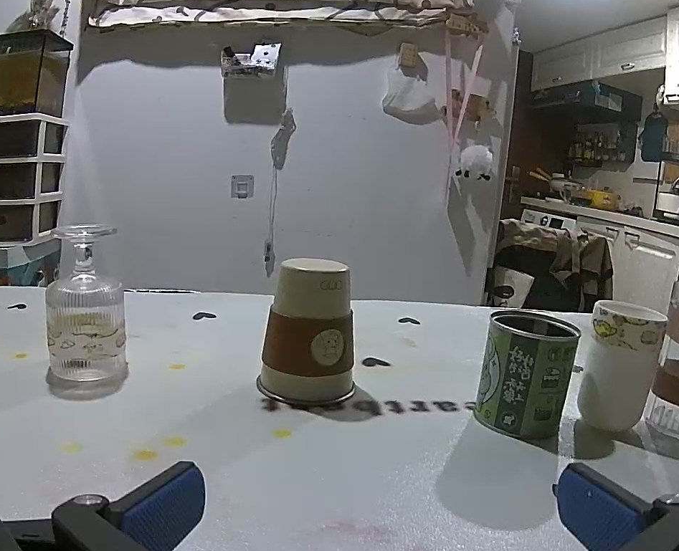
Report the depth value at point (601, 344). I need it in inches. The depth is 14.8 inches.
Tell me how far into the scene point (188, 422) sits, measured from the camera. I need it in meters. It's about 0.357 meters away.
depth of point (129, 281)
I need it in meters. It's roughly 1.269 meters from the lens.
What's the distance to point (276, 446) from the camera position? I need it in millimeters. About 336 millimeters.
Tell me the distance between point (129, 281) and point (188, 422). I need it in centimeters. roughly 100.8 centimeters
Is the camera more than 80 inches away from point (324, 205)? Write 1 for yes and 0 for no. 0
